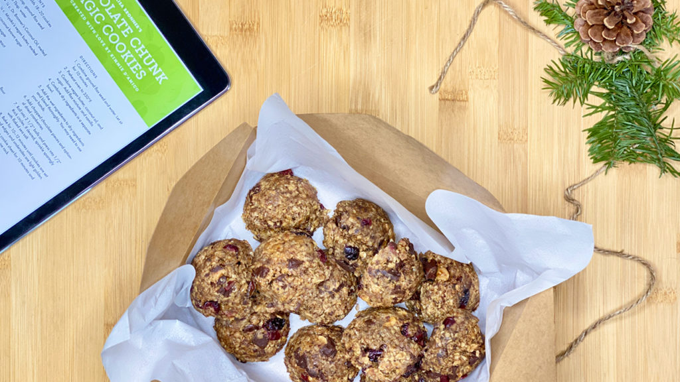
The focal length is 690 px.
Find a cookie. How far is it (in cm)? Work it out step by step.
Location: (303, 278)
Opposite edges: (256, 249), (348, 310)
Span in the image = √((348 − 256)² + (310 − 249)²) = 110 px
Physical span ≈ 6.3 cm
Depth = focal length × physical span ÷ span in the image = 690 × 6.3 ÷ 110 = 39.5 cm
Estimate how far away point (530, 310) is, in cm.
37.2
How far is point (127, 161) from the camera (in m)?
0.438
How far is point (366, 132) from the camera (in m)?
0.381
